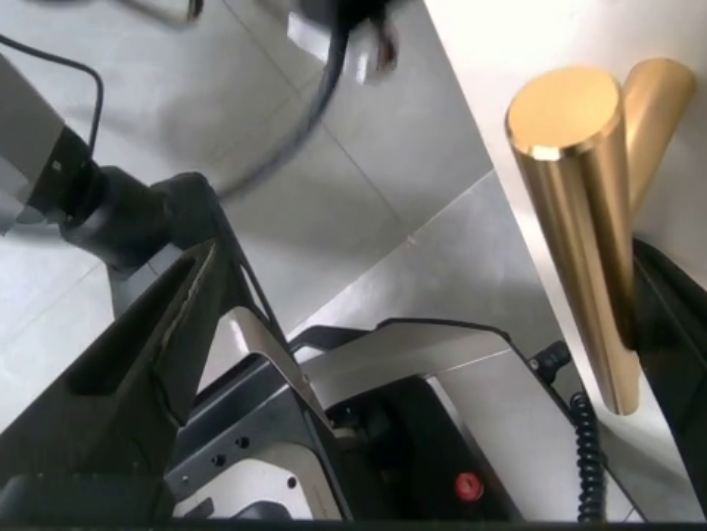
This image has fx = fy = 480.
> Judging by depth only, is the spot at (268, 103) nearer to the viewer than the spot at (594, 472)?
nope
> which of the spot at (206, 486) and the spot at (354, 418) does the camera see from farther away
the spot at (354, 418)
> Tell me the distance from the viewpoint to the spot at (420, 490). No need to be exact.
54cm
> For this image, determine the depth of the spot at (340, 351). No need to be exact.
66cm
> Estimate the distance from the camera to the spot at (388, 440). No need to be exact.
58cm
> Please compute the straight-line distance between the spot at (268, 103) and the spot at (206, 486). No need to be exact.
49cm
